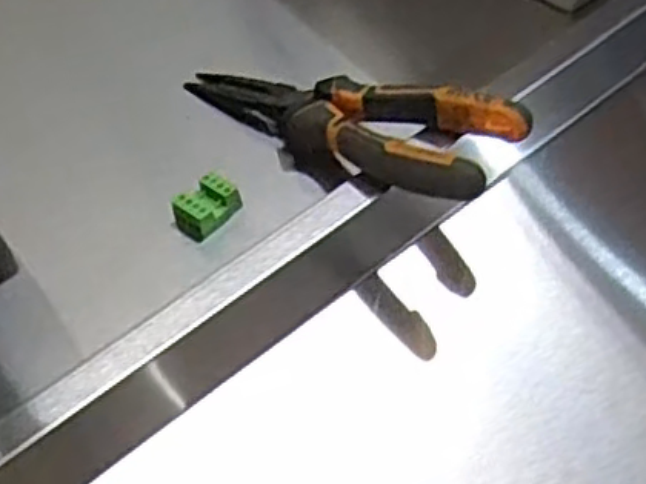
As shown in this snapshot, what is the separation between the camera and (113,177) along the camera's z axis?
95.9 centimetres

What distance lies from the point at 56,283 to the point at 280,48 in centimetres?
34.2

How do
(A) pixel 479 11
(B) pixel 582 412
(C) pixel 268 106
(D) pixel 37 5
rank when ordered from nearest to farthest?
(B) pixel 582 412, (C) pixel 268 106, (A) pixel 479 11, (D) pixel 37 5

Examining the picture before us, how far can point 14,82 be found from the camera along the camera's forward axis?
0.928 m

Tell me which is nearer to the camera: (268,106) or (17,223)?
(268,106)

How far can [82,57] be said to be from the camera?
36.52 inches

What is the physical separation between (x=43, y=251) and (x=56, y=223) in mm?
31

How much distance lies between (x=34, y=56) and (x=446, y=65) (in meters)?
0.443

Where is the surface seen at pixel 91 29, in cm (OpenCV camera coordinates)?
(-22.6, -20.8, 91.8)

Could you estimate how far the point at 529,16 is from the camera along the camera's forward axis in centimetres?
64.9

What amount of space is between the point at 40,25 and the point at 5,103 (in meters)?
0.085

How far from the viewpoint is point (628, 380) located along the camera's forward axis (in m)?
0.487

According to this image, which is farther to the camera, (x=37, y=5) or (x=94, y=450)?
(x=37, y=5)

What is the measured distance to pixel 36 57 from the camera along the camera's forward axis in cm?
92.9

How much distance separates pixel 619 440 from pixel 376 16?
406 mm

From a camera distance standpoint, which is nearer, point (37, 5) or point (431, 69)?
point (431, 69)

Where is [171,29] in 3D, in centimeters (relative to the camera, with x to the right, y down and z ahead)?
(-14.8, -20.7, 91.3)

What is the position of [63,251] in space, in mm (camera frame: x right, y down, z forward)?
(-264, 9, 965)

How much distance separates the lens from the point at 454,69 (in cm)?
69.8

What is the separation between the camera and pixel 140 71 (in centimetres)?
92.9

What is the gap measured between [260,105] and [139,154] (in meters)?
0.443

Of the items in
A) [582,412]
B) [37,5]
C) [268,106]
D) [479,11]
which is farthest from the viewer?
[37,5]

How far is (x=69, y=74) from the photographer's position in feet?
3.077
